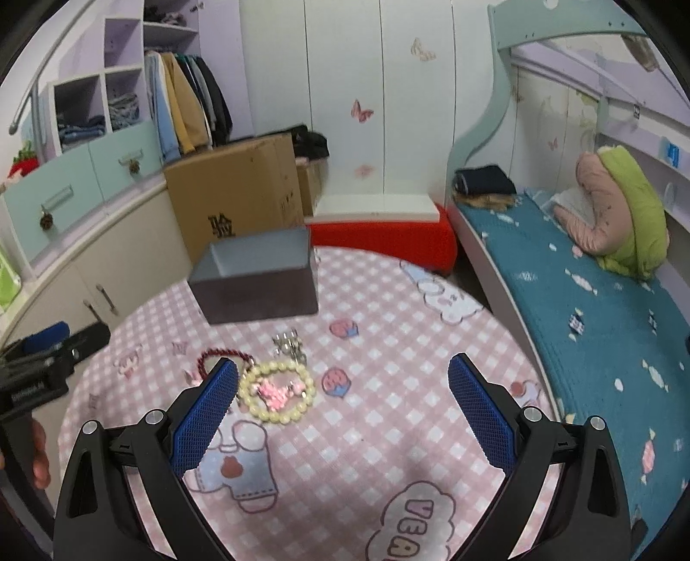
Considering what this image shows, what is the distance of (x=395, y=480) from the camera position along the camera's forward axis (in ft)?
0.529

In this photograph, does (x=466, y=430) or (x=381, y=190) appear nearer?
(x=466, y=430)

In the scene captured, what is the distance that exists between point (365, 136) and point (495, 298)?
1098 mm

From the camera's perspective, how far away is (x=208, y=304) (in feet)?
0.944

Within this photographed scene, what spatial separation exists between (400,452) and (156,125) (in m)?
1.323

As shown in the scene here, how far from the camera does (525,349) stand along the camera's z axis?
616 millimetres

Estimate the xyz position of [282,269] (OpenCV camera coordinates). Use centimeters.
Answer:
(-5.9, -1.8, 26.9)

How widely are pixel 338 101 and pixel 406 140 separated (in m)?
0.438

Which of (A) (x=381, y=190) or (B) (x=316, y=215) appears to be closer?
(B) (x=316, y=215)

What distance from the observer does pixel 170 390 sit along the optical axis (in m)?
0.232

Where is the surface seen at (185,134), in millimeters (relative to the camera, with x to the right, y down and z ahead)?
(-665, -656, 865)

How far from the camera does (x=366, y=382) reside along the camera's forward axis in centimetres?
23.6

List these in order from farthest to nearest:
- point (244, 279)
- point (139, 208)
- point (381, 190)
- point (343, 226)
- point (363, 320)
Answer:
1. point (381, 190)
2. point (343, 226)
3. point (139, 208)
4. point (363, 320)
5. point (244, 279)

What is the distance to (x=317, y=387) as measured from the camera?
236 mm

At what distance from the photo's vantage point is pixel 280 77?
1.125 metres

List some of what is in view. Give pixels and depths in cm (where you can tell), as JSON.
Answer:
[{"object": "red bench", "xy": [384, 235], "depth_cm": 130.3}, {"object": "pink checked cloth", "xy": [410, 389], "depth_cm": 22.5}, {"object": "cream bead bracelet", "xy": [278, 395]}, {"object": "teal cover", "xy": [582, 302]}, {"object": "open grey metal box", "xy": [259, 276], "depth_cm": 27.0}, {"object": "dark red bead bracelet", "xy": [224, 351]}]

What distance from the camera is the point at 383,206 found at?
54.02 inches

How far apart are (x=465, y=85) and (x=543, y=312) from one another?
1263mm
